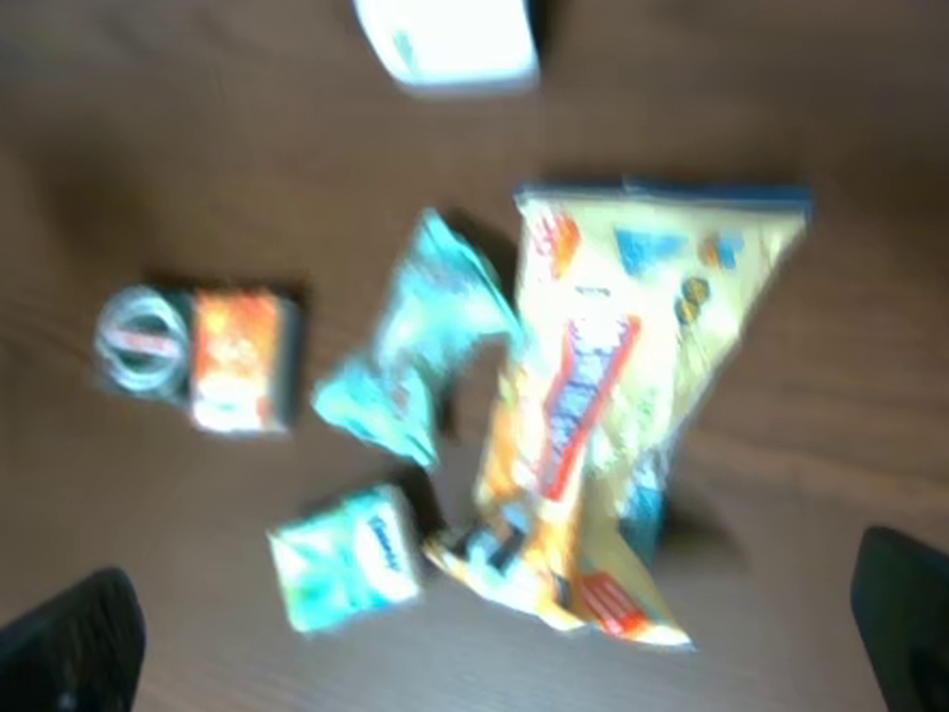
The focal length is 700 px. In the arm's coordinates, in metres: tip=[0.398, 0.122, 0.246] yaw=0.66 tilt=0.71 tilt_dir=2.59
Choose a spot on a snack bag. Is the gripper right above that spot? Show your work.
Snack bag: pixel (646, 263)
Spot straight below the gripper: (623, 542)
Offset right in the image ≈ 0.017 m
Offset up in the image ≈ 0.112 m
Image right, in the arm's axes = (cos(yaw), sin(yaw)) = (cos(0.66), sin(0.66)) = (0.790, 0.613)
Image up, in the arm's axes = (-sin(yaw), cos(yaw)) = (-0.613, 0.790)
Move = offset right × image right + offset up × image up = 0.017 × (0.790, 0.613) + 0.112 × (-0.613, 0.790) = (-0.055, 0.099) m
Goal = tip + move = (0.398, 0.122) + (-0.055, 0.099) = (0.343, 0.221) m
Length of the move = √((-0.055)² + 0.099²) = 0.113 m
Lined up (within 0.02 m)? 0.113 ≥ 0.02, so no
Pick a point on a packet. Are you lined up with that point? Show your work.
Packet: pixel (446, 312)
Spot straight below the gripper: (623, 542)
Offset right in the image ≈ -0.079 m
Offset up in the image ≈ 0.106 m
Image right, in the arm's axes = (cos(yaw), sin(yaw)) = (cos(0.66), sin(0.66)) = (0.790, 0.613)
Image up, in the arm's axes = (-sin(yaw), cos(yaw)) = (-0.613, 0.790)
Move = offset right × image right + offset up × image up = -0.079 × (0.790, 0.613) + 0.106 × (-0.613, 0.790) = (-0.127, 0.035) m
Goal = tip + move = (0.398, 0.122) + (-0.127, 0.035) = (0.271, 0.157) m
Length of the move = √((-0.127)² + 0.035²) = 0.132 m
Lined up (within 0.02 m)? 0.132 ≥ 0.02, so no
